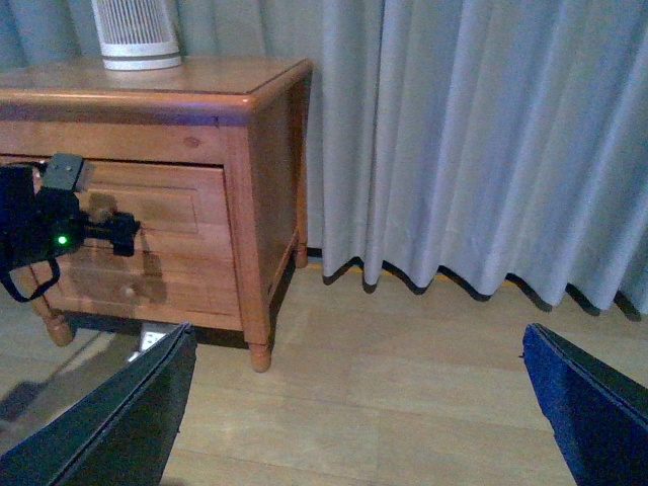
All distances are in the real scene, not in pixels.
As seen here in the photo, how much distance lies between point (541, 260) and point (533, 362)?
89.6cm

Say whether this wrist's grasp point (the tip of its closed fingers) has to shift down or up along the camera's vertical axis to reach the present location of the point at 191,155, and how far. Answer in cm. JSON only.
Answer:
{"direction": "up", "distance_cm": 14.4}

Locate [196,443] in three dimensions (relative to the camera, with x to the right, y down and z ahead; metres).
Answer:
(-0.203, 0.314, 0.640)

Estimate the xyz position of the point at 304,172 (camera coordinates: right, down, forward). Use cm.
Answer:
(-4.5, -16.9, 90.9)

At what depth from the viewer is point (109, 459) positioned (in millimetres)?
67

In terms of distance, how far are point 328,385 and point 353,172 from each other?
453 millimetres

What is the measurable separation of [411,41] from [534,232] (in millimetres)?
479

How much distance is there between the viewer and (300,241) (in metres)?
1.024

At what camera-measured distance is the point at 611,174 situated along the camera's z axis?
79.2 centimetres

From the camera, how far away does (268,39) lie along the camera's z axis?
80.3cm

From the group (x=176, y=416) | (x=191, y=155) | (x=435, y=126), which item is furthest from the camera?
(x=435, y=126)

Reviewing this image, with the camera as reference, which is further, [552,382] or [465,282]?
[465,282]

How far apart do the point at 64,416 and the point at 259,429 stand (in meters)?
0.659

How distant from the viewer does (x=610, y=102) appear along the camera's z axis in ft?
2.262

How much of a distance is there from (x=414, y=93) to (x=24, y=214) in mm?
677

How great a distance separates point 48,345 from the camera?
2.675 ft

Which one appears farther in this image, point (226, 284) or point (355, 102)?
point (355, 102)

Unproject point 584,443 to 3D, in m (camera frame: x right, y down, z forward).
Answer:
(0.053, 0.040, 0.081)

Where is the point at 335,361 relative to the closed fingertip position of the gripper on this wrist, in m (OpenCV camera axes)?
(0.014, 0.202, 0.692)

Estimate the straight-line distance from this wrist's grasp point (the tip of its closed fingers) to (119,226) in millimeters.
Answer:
459

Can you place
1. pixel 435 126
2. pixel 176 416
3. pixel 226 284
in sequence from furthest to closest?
pixel 435 126 → pixel 226 284 → pixel 176 416

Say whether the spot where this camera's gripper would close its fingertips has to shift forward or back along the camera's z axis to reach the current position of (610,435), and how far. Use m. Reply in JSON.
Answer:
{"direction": "back", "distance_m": 0.025}

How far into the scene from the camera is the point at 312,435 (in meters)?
0.657

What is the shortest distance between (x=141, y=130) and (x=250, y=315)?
12.55 inches

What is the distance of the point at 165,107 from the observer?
1.607ft

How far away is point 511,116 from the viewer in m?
0.758

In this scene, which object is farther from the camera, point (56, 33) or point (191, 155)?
point (56, 33)
